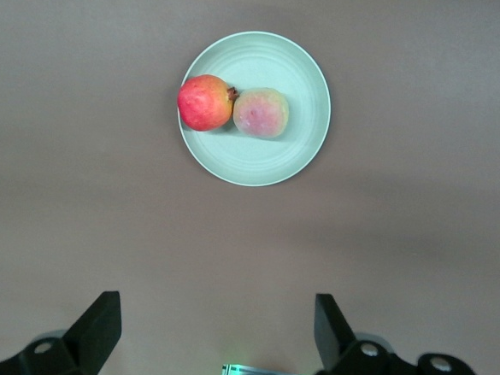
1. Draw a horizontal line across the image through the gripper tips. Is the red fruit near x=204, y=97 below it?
No.
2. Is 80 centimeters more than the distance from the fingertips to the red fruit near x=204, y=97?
yes
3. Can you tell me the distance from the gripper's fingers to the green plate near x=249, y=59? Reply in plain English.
I estimate 40.6 centimeters.
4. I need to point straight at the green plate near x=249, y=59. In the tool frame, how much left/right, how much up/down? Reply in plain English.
The gripper should go 2.4 centimeters right and 20.1 centimeters up.
